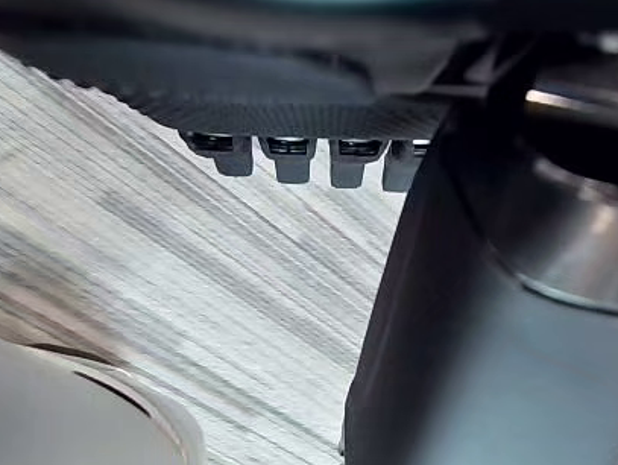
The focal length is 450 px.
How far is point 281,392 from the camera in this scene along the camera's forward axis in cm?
58.5

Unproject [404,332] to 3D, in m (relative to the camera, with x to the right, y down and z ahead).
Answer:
(0.013, 0.013, 0.060)

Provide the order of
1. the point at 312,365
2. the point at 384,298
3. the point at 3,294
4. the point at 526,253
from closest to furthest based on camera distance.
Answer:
the point at 526,253
the point at 384,298
the point at 3,294
the point at 312,365

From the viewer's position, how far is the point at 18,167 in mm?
502

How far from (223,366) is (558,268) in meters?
0.556

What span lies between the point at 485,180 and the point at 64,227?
542mm

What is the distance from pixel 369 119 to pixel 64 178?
53.3 centimetres

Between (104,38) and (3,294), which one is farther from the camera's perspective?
(3,294)

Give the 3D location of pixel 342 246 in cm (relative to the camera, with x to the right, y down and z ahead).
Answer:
(4.8, 2.1, 63.9)

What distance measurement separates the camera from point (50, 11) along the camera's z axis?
5.4 cm

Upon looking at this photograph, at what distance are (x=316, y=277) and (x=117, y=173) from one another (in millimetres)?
275

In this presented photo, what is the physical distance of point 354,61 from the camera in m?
0.052

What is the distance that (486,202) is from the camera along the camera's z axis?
50 millimetres

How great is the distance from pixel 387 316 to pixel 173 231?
52.0cm

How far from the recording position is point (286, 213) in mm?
613

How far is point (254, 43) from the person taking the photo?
5.2 centimetres

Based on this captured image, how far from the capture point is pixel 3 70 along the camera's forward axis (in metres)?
0.506

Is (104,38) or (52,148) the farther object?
(52,148)

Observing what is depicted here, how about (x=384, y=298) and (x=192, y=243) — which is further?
(x=192, y=243)

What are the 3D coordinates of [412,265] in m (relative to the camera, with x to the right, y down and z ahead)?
(0.014, 0.004, 0.060)

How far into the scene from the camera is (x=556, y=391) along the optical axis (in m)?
0.050

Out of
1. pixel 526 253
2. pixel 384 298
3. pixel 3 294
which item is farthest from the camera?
pixel 3 294
